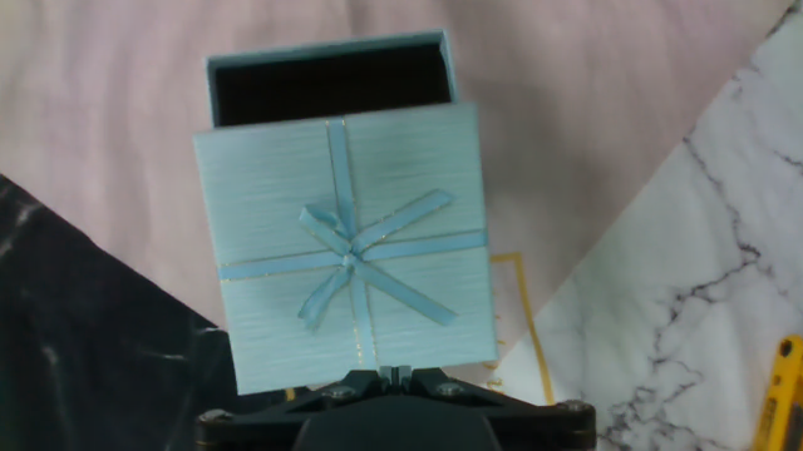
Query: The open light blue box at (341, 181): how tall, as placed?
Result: I'd say 4 inches.
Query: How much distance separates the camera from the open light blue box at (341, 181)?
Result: It's roughly 12 inches from the lens.
